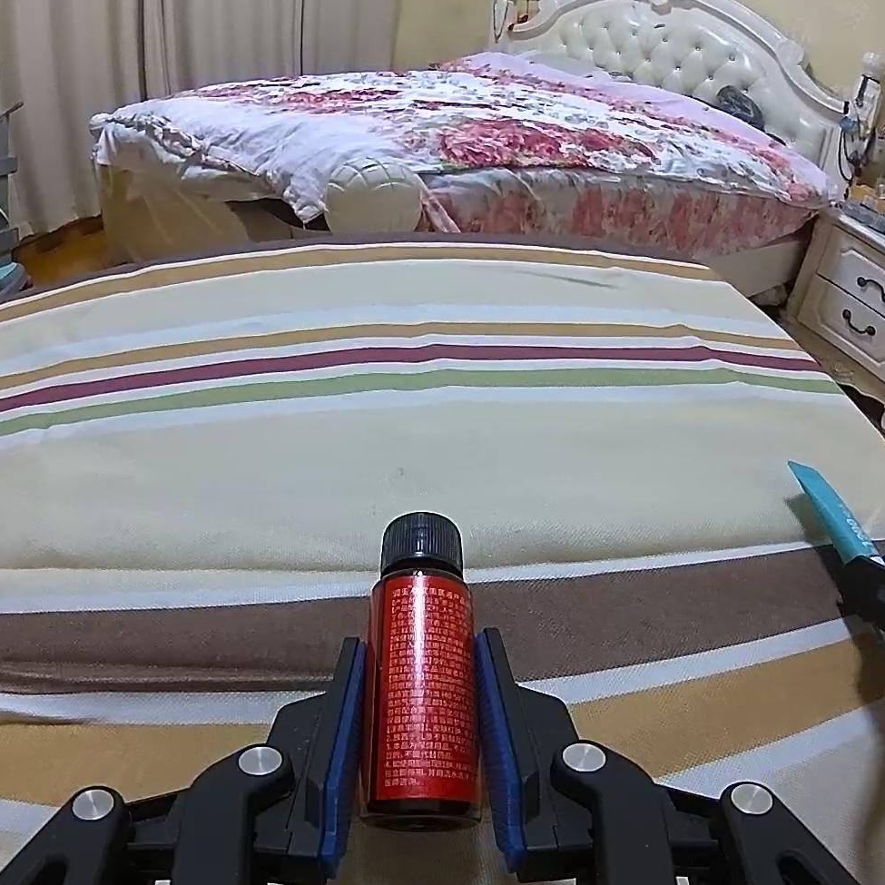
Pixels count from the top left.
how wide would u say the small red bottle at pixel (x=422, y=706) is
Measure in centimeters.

2.1

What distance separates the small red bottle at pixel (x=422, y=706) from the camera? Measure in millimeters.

96

